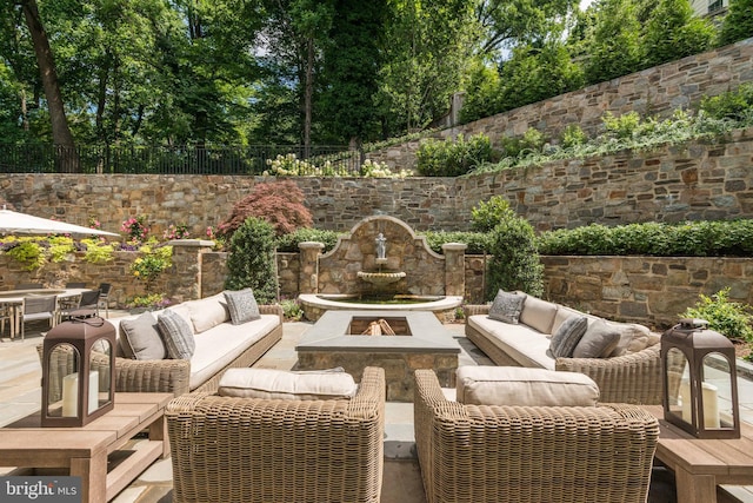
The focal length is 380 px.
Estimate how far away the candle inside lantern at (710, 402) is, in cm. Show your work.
Endpoints: (707, 382), (711, 429)
Real span ≈ 26.9 cm
Span in the image = √((711 − 707)² + (429 − 382)²) = 47 px
Depth = focal length × real span ÷ span in the image = 380 × 26.9 ÷ 47 = 217.5 cm
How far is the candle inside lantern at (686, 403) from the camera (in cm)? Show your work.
Endpoints: (684, 377), (686, 422)
Real span ≈ 26.5 cm
Span in the image = √((686 − 684)² + (422 − 377)²) = 45 px
Depth = focal length × real span ÷ span in the image = 380 × 26.5 ÷ 45 = 223.8 cm
